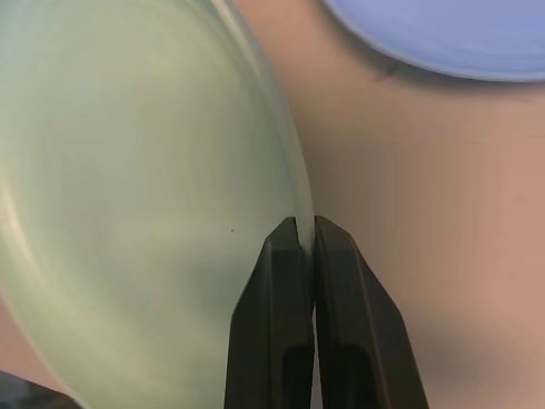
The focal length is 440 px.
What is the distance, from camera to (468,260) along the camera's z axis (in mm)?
169

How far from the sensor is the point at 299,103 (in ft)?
0.713

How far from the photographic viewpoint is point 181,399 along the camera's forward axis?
168mm

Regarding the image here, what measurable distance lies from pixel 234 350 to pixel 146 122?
107mm

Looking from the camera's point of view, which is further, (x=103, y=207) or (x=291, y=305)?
(x=103, y=207)

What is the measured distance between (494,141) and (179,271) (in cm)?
13.3

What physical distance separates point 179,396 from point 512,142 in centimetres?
16.0

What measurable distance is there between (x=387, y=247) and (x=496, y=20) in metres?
0.101

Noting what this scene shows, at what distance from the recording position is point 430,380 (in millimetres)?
170

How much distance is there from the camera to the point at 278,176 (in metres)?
0.133

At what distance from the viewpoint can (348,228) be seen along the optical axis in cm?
19.6

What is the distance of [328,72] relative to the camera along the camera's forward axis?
210mm

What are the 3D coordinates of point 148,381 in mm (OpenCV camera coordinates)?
(-50, 72, 175)

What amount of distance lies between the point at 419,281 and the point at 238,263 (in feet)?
0.249

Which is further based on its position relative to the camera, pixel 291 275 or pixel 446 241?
pixel 446 241

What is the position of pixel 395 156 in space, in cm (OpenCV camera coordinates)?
(5.3, -2.1, 18.9)

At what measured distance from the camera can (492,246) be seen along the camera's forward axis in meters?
0.165

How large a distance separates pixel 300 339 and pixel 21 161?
0.551 ft

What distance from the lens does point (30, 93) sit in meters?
0.182

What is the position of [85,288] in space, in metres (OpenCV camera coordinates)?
(-0.083, 0.037, 0.192)

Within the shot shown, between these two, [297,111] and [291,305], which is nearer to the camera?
[291,305]
